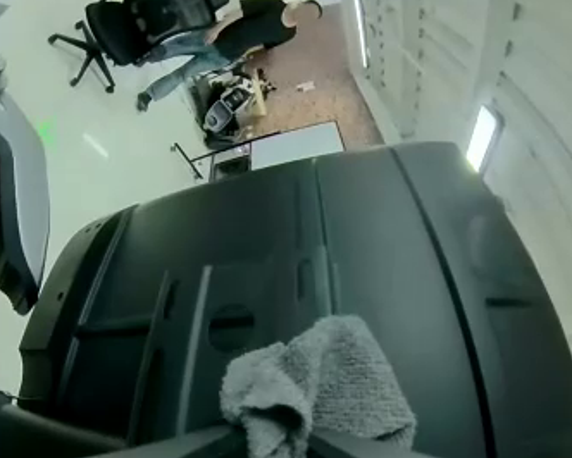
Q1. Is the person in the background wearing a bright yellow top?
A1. No, the top is black.

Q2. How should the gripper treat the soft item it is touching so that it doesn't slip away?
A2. Pinch a thick fold of the fabric firmly before lifting it.

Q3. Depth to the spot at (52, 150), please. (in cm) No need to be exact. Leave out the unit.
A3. 129

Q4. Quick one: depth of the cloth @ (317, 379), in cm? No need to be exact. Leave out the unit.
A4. 9

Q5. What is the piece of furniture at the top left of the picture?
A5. It is a black office chair on a wheeled base.

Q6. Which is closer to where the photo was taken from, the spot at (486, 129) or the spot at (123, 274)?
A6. spot at (123, 274)

